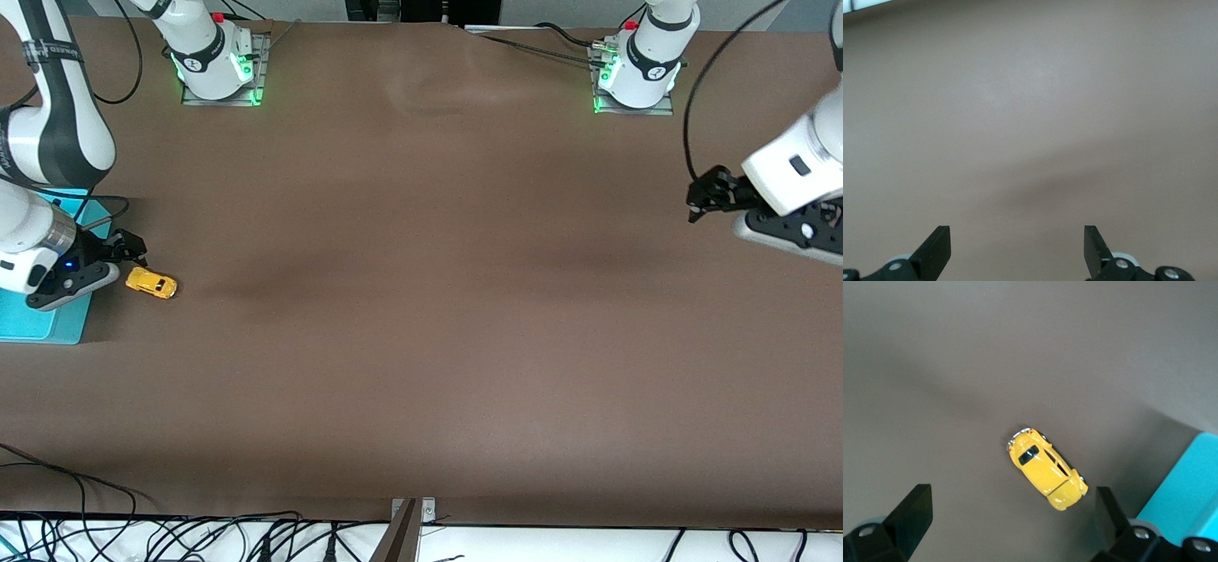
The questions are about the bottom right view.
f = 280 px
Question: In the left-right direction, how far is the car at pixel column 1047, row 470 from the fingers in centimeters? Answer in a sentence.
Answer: The lateral move that lines the hand up with the car at pixel column 1047, row 470 is 2.6 cm right.

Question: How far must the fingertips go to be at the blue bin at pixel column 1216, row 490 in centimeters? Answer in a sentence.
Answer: Distance from the claw tips to the blue bin at pixel column 1216, row 490 is estimated at 18.4 cm.

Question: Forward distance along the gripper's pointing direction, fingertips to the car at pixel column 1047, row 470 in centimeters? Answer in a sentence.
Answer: The car at pixel column 1047, row 470 lies ahead of the gripper tips, along the gripper axis, by 14.0 cm.

